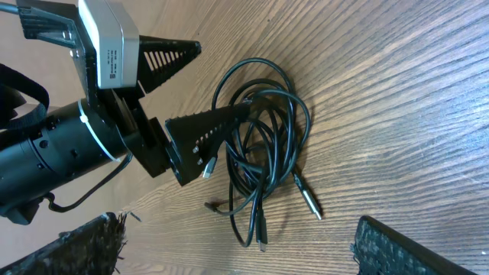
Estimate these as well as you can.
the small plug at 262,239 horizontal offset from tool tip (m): right by 0.020
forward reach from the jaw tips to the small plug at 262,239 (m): 0.114
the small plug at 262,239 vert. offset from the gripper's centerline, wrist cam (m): down by 0.129
